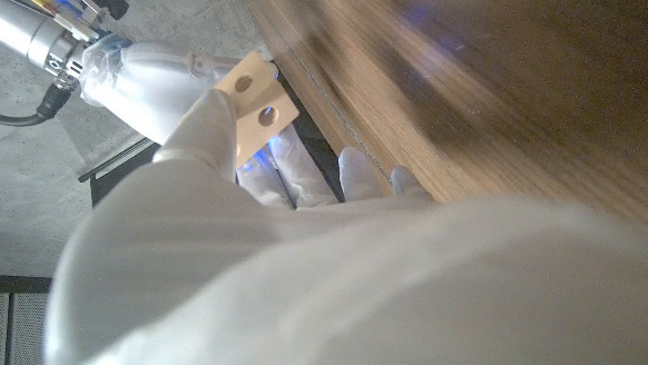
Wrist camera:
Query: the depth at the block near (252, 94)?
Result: 133 millimetres
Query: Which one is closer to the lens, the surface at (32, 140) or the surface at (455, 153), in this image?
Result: the surface at (455, 153)
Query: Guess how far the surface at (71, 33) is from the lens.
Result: 199 millimetres
